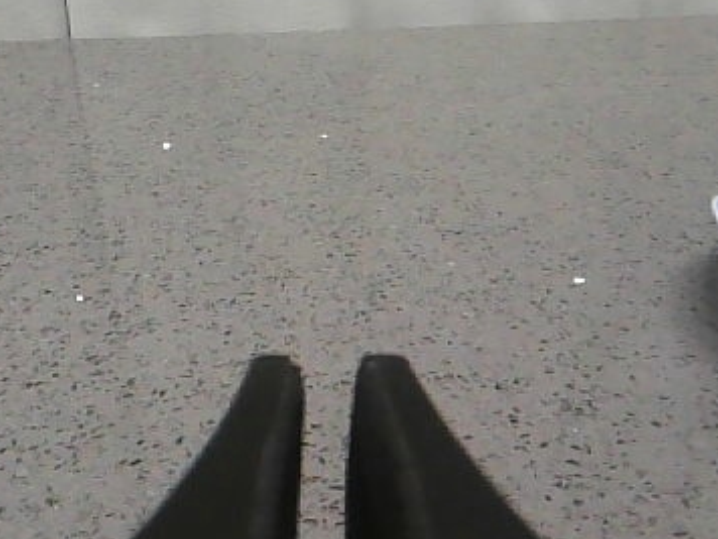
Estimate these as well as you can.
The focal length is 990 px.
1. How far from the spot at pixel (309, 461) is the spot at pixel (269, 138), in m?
approx 0.228 meters
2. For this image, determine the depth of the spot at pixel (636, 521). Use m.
That's 0.240 meters.
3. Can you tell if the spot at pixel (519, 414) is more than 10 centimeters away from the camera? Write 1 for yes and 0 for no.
1
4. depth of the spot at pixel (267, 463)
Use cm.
Looks like 8.9 centimeters.
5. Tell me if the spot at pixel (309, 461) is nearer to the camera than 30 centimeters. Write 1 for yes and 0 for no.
1
